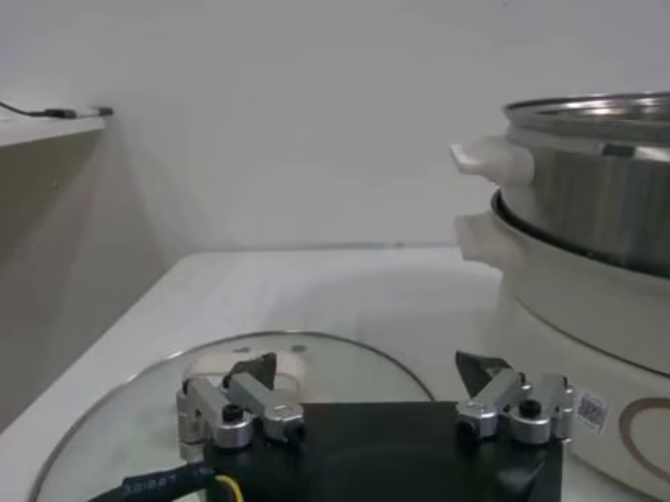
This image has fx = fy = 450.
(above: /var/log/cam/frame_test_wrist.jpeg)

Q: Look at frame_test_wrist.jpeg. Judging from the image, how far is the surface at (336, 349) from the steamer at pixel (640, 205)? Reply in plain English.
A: As the crow flies, the surface at (336, 349) to the steamer at pixel (640, 205) is 0.293 meters.
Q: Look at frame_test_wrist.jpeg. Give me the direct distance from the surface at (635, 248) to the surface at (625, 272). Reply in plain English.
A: The vector from the surface at (635, 248) to the surface at (625, 272) has a length of 0.012 meters.
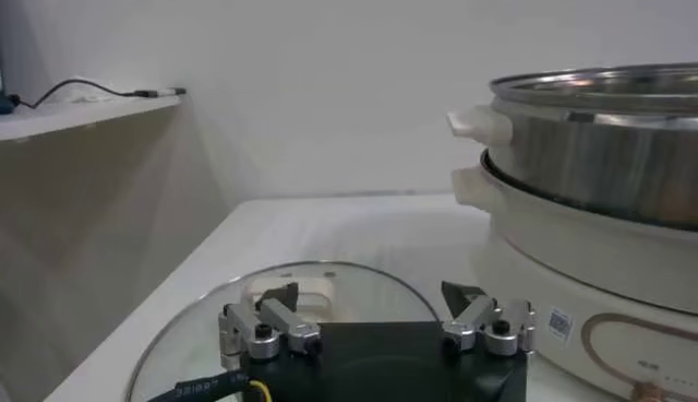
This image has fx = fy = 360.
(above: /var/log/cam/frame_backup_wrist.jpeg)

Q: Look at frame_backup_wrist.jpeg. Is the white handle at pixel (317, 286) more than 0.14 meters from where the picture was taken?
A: yep
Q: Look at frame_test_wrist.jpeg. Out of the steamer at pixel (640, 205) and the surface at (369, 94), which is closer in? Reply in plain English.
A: In the depth comparison of the steamer at pixel (640, 205) and the surface at (369, 94), the closer one is the steamer at pixel (640, 205).
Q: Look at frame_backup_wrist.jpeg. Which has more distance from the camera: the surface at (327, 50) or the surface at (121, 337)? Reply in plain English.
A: Of the pair the surface at (121, 337) and the surface at (327, 50), the one farther out is the surface at (327, 50).
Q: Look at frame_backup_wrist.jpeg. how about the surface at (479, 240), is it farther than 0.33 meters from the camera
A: yep
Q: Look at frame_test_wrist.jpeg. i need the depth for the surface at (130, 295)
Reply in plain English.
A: From where the picture was taken, the surface at (130, 295) is about 0.787 meters away.
